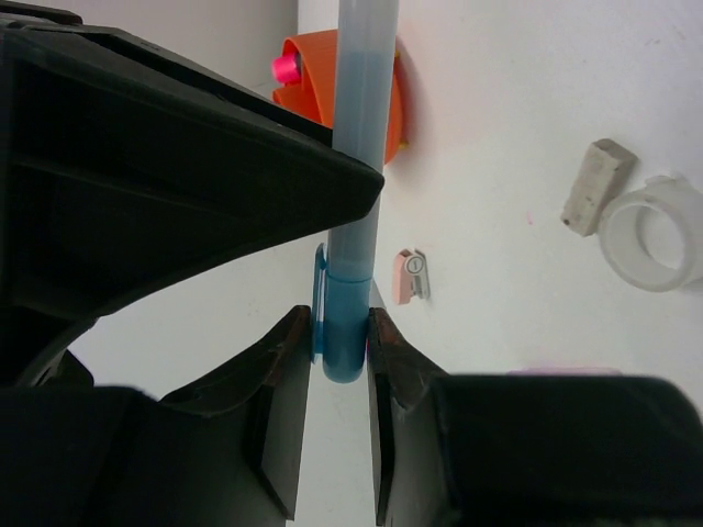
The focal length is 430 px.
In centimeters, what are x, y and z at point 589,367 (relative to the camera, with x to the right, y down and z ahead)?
(15.9, 6.6, 28.8)

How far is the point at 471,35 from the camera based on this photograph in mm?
299

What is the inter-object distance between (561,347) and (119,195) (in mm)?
304

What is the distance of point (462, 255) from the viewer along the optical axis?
41.2 cm

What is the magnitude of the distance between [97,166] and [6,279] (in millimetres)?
37

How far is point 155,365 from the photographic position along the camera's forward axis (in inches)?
28.30

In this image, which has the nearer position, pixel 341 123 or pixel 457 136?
pixel 341 123

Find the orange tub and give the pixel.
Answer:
(302, 88)

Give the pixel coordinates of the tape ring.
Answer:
[610, 237]

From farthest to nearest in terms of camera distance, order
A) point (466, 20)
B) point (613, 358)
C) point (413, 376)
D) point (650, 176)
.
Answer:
point (466, 20), point (613, 358), point (650, 176), point (413, 376)

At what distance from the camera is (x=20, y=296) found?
0.335ft

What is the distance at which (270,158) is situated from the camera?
0.099m

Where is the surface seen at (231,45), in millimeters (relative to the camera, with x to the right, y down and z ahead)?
(-229, -416, 791)

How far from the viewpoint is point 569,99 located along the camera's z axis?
0.237 metres

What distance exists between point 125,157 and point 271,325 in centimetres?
69.1

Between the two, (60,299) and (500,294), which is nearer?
(60,299)

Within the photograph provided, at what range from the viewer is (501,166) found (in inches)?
12.35

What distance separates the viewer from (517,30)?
0.257 meters

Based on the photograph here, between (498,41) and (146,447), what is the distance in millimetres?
309
